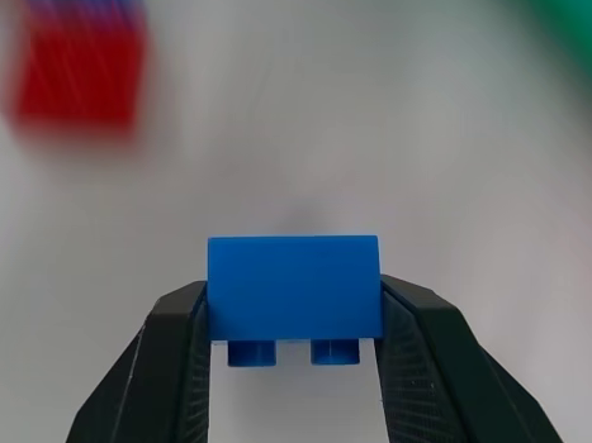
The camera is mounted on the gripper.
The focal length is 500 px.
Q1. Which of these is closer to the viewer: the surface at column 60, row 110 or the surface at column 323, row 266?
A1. the surface at column 323, row 266

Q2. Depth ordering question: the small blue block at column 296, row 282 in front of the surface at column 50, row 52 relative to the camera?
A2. yes

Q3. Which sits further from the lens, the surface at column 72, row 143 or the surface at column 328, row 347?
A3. the surface at column 72, row 143

